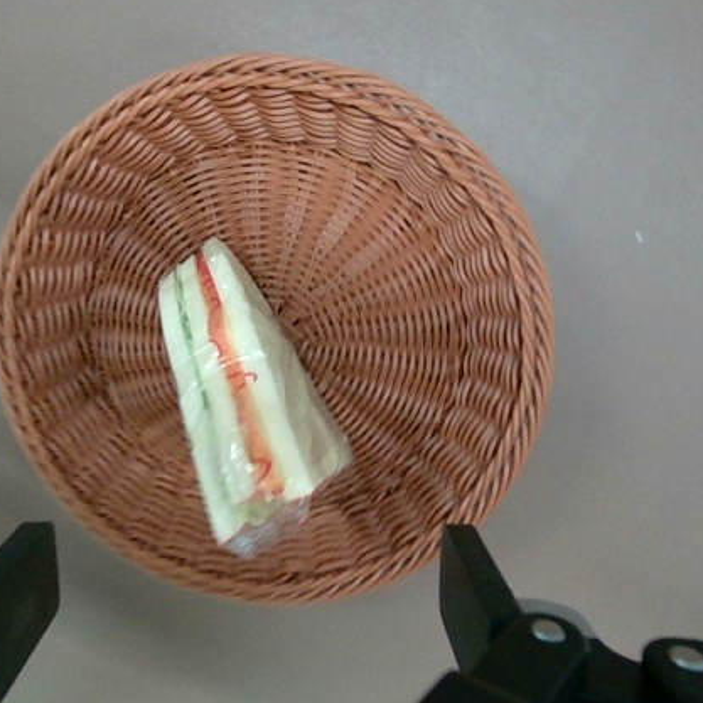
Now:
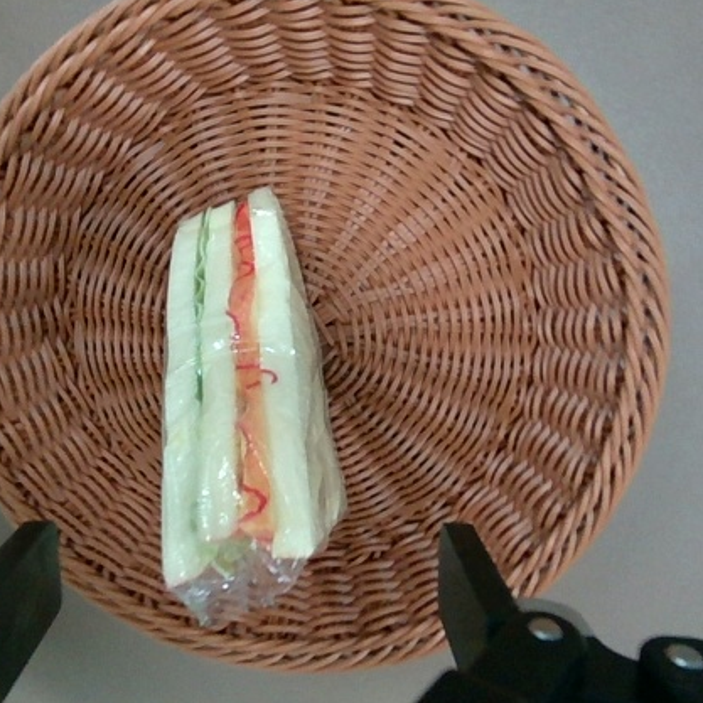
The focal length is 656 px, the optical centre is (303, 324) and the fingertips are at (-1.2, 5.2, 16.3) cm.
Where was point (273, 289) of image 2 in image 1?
[237, 312]
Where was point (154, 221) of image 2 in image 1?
[141, 287]
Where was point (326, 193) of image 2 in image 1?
[260, 226]
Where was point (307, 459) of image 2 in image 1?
[293, 427]
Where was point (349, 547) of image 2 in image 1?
[371, 489]
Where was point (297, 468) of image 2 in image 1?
[286, 435]
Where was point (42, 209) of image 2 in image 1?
[56, 306]
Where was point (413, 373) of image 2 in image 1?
[371, 340]
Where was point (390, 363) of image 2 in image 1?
[350, 338]
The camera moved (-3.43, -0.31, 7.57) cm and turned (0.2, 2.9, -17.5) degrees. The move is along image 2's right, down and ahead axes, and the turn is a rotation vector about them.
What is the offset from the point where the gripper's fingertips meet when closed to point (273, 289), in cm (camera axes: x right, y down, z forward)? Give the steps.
In image 1: (237, 312)
Lens distortion: small
With the camera's turn undone = (237, 312) rotated by (-0.2, -2.9, 17.5) degrees = (210, 290)
Shift in x = 210 − 273 = -63 px
Pixels from centre = 210 − 303 = -93 px
Depth = (focal length × move right − pixels from centre × move ahead) ÷ shift = (656 × (-3.43) − (-93) × 7.57) ÷ (-63) = (-2250.08 − (-704.01)) ÷ (-63) = -1546.07 ÷ (-63) = 24.5 cm
Right of the camera = (x − centre x) × depth ÷ focal length = (273 − 303) × 24.5 ÷ 656 = -1.1 cm
Down from the camera = (y − centre y) × depth ÷ focal length = (289 − 324) × 24.5 ÷ 656 = -1.3 cm
Offset = (right, down, depth) − fingertips = (-1.1, -1.3, 24.5) − (-1.2, 5.2, 16.3) = (0.1, -6.5, 8.2) cm
Between the fingers? no
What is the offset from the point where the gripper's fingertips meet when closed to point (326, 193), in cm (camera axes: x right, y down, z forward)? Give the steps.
In image 1: (260, 226)
Lens distortion: small
With the camera's turn undone = (260, 226) rotated by (-0.2, -2.9, 17.5) degrees = (258, 215)
Shift in x = 258 − 326 = -68 px
Pixels from centre = 258 − 303 = -45 px
Depth = (focal length × move right − pixels from centre × move ahead) ÷ shift = (656 × (-3.43) − (-45) × 7.57) ÷ (-68) = (-2250.08 − (-340.65)) ÷ (-68) = -1909.43 ÷ (-68) = 28.1 cm
Right of the camera = (x − centre x) × depth ÷ focal length = (326 − 303) × 28.1 ÷ 656 = 1.0 cm
Down from the camera = (y − centre y) × depth ÷ focal length = (193 − 324) × 28.1 ÷ 656 = -5.6 cm
Offset = (right, down, depth) − fingertips = (1.0, -5.6, 28.1) − (-1.2, 5.2, 16.3) = (2.2, -10.8, 11.8) cm
Between the fingers? no
